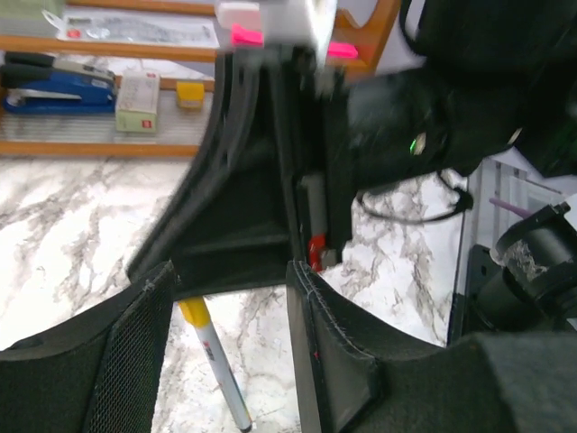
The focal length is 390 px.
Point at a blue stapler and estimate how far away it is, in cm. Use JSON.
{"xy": [48, 90], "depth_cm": 53.9}
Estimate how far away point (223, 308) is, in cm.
40.7
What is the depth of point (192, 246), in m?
0.174
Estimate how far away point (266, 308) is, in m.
0.414
